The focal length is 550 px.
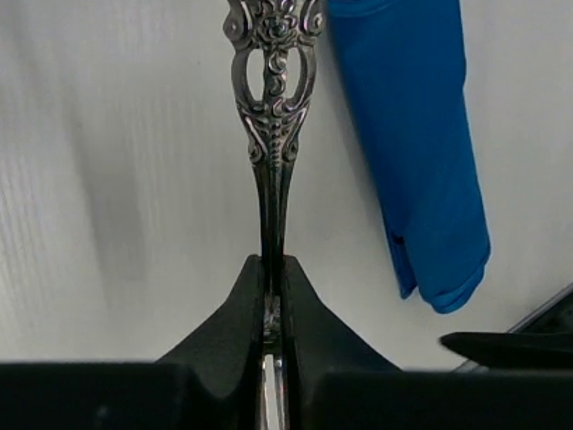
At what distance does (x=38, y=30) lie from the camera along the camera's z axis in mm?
199

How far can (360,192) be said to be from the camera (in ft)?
1.133

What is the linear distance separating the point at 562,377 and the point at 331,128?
28.3 centimetres

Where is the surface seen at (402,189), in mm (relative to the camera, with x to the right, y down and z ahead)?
(71, -16, 339)

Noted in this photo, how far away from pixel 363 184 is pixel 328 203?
0.098ft

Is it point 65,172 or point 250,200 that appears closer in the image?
point 65,172

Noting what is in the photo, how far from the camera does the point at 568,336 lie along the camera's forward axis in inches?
8.84

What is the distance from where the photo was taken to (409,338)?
1.458 feet

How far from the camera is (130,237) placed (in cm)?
25.3

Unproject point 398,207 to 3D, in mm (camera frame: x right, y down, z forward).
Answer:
(71, -5, 347)

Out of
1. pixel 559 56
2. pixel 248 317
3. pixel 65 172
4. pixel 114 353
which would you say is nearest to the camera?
pixel 248 317

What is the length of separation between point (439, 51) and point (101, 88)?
0.615ft

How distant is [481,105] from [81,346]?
0.313 m

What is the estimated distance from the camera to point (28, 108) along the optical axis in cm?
20.6

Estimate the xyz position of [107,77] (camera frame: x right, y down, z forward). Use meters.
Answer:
(-0.073, -0.056, 0.221)

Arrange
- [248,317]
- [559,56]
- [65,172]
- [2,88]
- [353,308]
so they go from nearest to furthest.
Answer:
[248,317] → [2,88] → [65,172] → [353,308] → [559,56]

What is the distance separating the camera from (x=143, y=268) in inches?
10.34

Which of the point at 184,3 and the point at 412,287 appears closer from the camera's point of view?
the point at 184,3

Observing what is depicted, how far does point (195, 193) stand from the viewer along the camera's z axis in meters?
0.267

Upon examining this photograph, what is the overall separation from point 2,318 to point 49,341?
0.99 inches

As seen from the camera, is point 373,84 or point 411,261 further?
point 411,261

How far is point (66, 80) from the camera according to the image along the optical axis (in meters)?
0.212

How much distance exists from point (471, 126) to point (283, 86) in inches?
12.18
